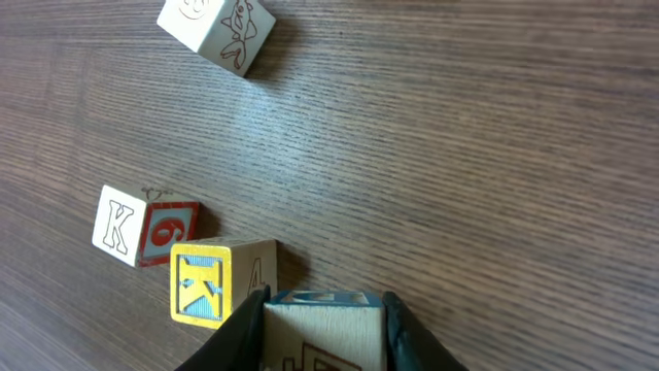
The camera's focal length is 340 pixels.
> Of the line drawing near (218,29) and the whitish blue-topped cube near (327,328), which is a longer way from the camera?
line drawing
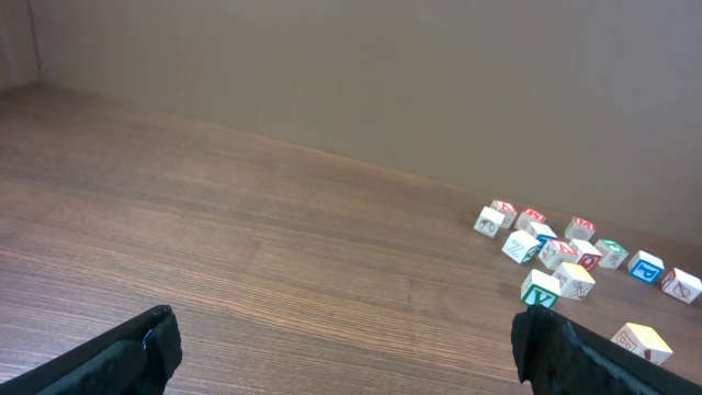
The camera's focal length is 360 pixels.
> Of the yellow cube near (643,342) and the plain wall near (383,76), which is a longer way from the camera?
plain wall
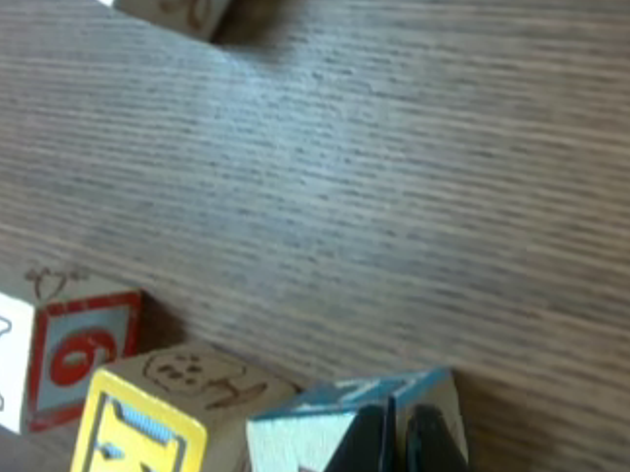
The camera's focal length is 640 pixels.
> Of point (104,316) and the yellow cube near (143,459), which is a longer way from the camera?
point (104,316)
